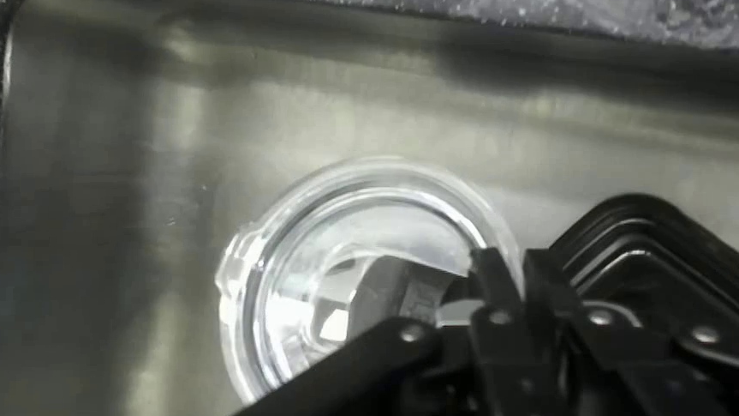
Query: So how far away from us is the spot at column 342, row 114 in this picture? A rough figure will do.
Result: around 40 centimetres
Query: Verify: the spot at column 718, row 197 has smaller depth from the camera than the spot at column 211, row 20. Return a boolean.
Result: true
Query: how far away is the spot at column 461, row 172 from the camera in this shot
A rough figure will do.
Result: around 39 centimetres
